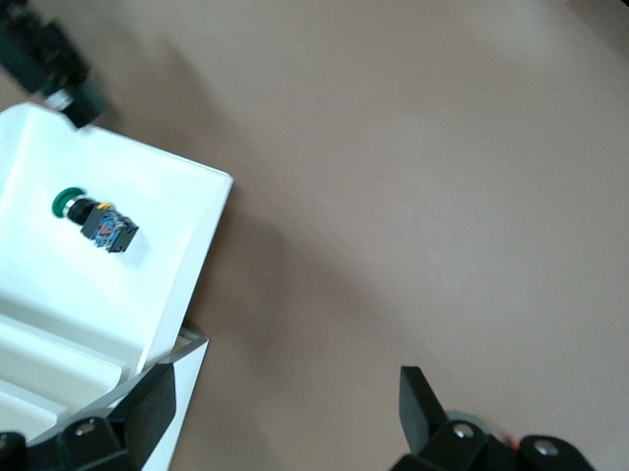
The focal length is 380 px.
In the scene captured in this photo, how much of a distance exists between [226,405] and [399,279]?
10.53 inches

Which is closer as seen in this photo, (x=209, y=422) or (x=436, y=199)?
(x=436, y=199)

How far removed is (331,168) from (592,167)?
0.28 metres

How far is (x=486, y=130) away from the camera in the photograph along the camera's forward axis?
1.397 ft

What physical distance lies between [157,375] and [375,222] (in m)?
0.34

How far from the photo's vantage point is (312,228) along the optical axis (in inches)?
18.06

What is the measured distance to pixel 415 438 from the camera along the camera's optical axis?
0.406 feet

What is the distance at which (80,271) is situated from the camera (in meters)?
0.42

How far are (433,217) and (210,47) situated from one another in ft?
1.12

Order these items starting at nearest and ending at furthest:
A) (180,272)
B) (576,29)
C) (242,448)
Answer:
1. (180,272)
2. (576,29)
3. (242,448)

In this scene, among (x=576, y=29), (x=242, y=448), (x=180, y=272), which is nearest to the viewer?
(x=180, y=272)

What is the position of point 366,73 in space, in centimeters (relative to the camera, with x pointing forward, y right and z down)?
(44.6, 6.0, -18.9)

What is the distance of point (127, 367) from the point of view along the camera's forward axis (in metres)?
0.36

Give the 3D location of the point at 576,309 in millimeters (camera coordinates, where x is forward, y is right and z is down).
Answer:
(414, 286, 81)

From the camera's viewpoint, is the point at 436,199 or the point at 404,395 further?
the point at 436,199

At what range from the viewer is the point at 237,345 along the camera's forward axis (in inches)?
18.73

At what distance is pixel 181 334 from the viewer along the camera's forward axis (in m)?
0.46

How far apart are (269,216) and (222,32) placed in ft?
0.78

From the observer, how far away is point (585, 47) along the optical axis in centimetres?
40.8

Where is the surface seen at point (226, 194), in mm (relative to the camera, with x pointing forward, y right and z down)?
(390, -89, -42)

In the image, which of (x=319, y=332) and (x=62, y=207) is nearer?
(x=62, y=207)

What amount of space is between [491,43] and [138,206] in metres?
0.43

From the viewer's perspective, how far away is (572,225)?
41.3 cm
